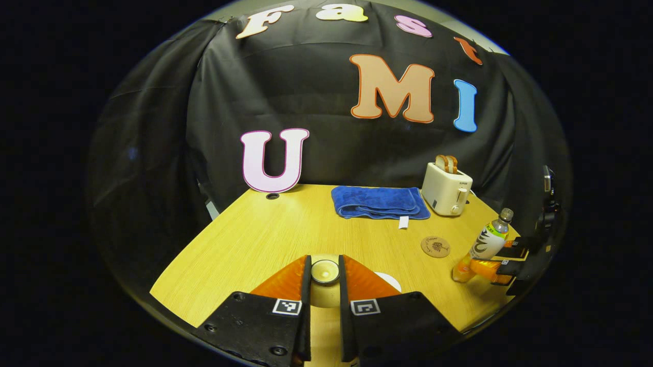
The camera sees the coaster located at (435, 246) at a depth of 33.0cm.
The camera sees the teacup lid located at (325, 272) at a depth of 11.9cm.
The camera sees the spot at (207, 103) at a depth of 51.8cm.
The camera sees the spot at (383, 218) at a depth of 47.8cm.
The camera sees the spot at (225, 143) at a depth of 63.1cm.
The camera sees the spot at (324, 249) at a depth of 35.6cm.
